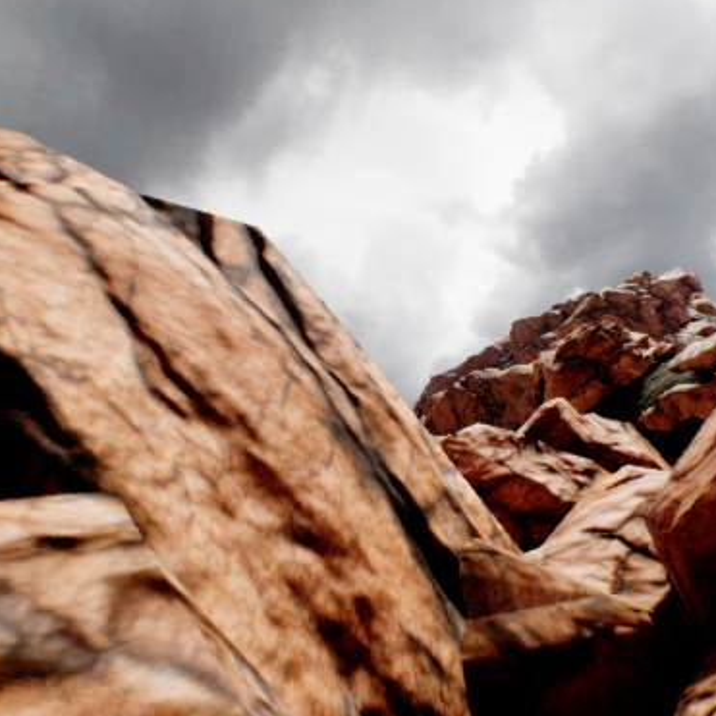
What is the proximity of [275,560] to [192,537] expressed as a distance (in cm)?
161

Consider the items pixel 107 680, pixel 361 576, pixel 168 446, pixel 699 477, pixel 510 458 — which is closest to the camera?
pixel 107 680

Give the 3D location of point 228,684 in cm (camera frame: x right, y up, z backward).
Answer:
(-74, -193, -377)

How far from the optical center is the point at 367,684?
27.5 feet

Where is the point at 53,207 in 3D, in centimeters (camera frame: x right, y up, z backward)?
(-435, 217, -937)

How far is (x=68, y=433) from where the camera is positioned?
253 inches

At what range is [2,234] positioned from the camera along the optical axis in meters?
7.80

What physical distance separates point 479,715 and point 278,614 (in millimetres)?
4503

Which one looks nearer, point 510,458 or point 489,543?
point 489,543

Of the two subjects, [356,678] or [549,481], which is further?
[549,481]

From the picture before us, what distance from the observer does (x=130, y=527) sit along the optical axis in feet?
17.6

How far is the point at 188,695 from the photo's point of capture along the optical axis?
3.64 metres

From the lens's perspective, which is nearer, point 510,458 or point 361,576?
point 361,576

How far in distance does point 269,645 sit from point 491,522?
897cm

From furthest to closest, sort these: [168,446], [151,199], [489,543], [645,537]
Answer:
[645,537] → [489,543] → [151,199] → [168,446]

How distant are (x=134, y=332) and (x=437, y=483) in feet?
24.6

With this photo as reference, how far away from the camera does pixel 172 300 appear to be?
32.5 ft

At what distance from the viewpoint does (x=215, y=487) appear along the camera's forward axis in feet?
26.6

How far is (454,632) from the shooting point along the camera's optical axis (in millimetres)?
10688

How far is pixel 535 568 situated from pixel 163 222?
980 cm

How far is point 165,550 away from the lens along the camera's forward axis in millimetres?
6603

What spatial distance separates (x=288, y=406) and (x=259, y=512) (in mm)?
2424

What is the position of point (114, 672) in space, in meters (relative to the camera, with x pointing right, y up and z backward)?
(-1.39, -1.83, -3.77)
